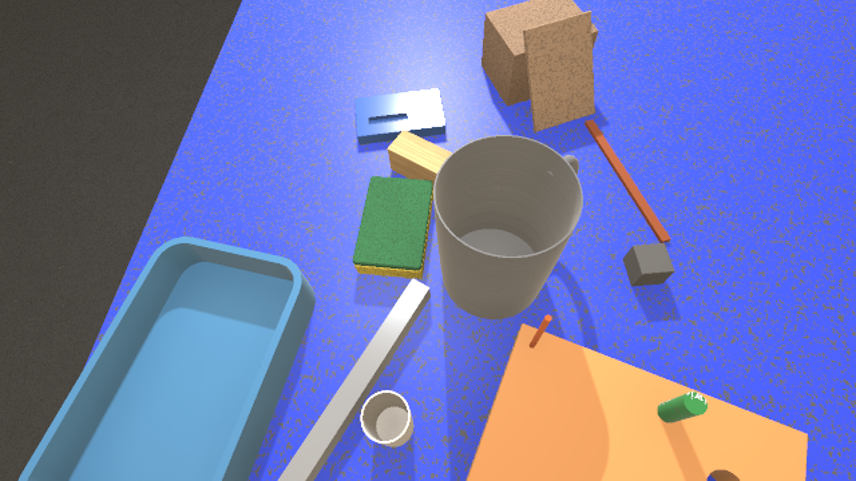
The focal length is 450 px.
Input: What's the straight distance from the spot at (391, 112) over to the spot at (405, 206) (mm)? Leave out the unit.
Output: 127
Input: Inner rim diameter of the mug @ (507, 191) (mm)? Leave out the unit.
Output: 92
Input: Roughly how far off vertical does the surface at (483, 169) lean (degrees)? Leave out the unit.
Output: 1
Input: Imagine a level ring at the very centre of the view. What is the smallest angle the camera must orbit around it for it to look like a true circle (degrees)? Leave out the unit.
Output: 28
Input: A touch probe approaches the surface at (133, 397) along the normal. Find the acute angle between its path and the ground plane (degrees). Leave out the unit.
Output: 90
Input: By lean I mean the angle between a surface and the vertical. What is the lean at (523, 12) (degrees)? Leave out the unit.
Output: 90
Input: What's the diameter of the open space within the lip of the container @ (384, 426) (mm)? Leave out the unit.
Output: 29
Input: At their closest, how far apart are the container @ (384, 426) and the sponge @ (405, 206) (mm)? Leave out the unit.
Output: 105
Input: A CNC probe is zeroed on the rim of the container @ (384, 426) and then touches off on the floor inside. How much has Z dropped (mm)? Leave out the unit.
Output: 50
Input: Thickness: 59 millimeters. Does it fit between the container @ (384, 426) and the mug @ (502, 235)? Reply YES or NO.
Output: YES
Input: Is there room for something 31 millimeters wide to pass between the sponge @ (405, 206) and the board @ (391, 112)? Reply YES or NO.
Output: YES
